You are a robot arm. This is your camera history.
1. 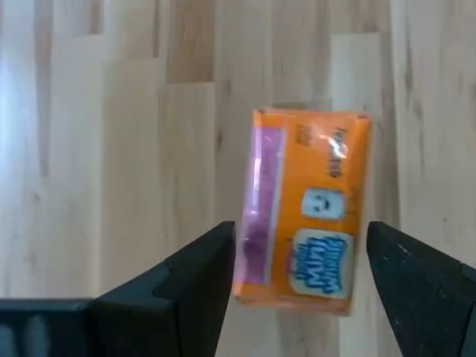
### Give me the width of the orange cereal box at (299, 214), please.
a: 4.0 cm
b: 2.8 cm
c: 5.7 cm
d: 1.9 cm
a

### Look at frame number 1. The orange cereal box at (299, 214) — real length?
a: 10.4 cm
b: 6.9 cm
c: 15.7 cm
b

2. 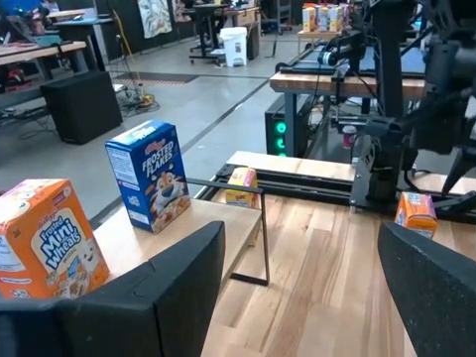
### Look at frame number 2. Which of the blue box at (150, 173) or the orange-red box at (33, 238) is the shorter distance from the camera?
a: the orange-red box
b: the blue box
a

